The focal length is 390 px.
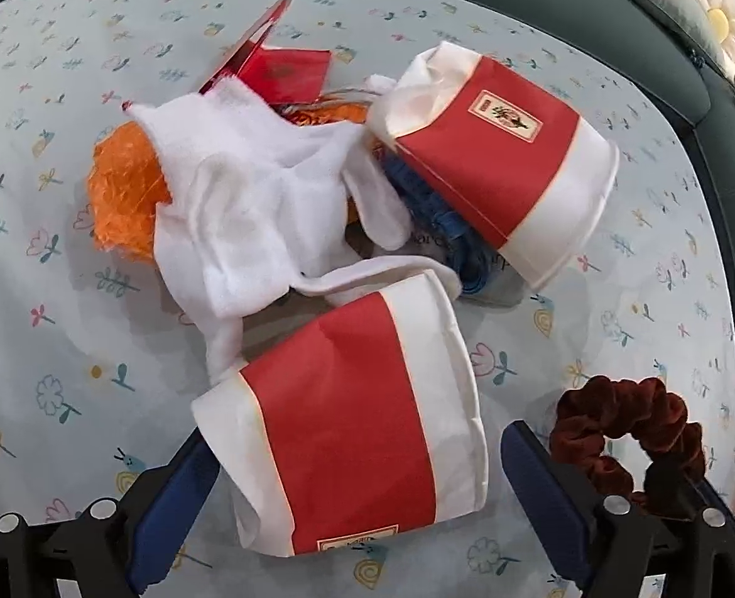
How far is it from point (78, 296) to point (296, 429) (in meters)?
0.118

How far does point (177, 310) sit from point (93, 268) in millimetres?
49

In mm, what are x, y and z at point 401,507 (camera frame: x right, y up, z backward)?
(11, -65, -109)

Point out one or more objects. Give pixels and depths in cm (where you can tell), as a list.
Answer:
- red-and-white paper cup [350,426]: 10.5 cm
- scrunchie [627,413]: 12.7 cm
- red packet [288,67]: 18.7 cm
- flowered tablecloth [11,350]

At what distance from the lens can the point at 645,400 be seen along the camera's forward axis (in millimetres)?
122

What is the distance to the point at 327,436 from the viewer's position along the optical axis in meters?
0.103

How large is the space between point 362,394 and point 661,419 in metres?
0.123

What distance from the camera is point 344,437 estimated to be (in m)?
0.104

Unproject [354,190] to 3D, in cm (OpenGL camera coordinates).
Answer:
(-0.5, 3.9, -13.7)

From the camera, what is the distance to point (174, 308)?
0.143m

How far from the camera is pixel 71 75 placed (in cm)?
17.3

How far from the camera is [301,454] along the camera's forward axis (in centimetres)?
10.1

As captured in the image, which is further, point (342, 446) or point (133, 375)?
point (133, 375)

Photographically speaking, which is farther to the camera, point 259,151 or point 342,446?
point 259,151

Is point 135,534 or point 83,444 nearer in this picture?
point 135,534

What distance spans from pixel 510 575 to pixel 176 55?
341 mm

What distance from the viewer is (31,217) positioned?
0.459 feet

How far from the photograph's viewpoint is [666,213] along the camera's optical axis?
229mm
